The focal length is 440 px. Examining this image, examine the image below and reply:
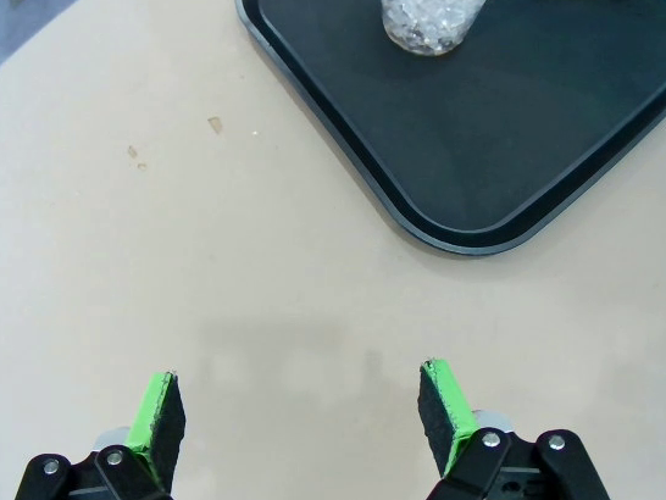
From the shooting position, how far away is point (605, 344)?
0.776 feet

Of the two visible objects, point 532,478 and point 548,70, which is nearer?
point 532,478

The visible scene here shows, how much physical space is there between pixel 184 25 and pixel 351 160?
0.534 ft

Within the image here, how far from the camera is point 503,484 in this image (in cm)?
9.3

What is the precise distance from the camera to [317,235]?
253mm

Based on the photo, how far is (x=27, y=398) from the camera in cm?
24.6

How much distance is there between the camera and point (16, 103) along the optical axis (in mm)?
277

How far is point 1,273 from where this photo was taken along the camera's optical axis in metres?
0.258

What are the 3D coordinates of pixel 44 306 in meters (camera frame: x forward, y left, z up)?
(0.254, 0.195, -0.038)

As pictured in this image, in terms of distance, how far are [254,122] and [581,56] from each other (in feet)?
0.744

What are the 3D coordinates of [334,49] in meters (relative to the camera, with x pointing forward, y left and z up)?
(0.262, -0.002, 0.127)

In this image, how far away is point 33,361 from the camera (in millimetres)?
249

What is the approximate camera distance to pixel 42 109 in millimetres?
274

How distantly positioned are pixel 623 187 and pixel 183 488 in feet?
1.122

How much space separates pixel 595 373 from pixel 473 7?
0.741 feet

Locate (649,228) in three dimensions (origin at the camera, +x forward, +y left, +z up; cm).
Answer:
(24.4, -21.2, 1.5)

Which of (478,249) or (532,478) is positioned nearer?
(532,478)

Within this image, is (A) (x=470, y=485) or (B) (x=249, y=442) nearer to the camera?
(A) (x=470, y=485)

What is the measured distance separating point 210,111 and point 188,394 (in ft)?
0.578

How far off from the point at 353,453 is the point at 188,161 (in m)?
0.201

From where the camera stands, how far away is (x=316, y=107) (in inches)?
10.00
